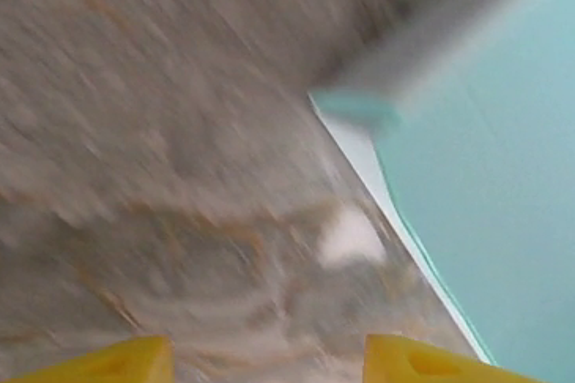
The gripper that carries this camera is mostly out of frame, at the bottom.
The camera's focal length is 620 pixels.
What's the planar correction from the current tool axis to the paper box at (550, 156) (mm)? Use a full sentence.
The in-plane displacement from the gripper axis to the paper box at (550, 156) amounts to 94 mm right and 21 mm down.
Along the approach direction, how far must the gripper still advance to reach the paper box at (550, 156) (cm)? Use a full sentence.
In the gripper's forward direction, the gap from the tips to the paper box at (550, 156) measures 11.3 cm.
